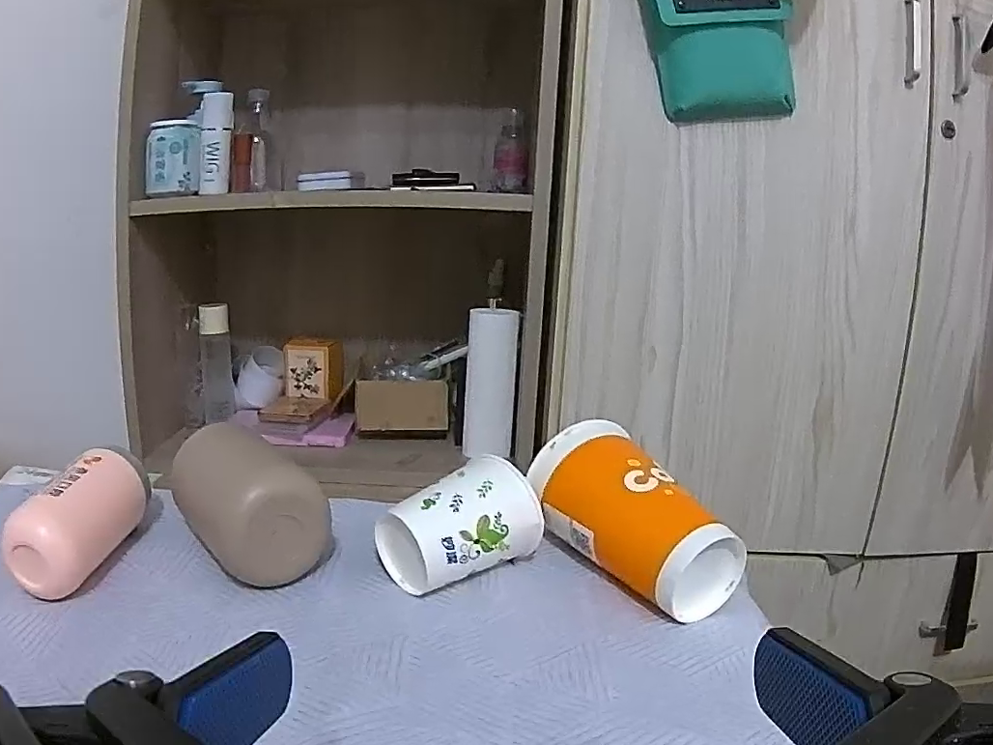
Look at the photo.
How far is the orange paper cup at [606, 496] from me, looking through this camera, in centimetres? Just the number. 43.7
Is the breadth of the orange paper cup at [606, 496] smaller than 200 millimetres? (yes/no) yes
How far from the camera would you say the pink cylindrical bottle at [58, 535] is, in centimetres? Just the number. 35.1
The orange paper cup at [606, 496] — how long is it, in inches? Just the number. 6.0
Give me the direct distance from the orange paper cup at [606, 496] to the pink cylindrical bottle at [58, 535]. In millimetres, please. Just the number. 328
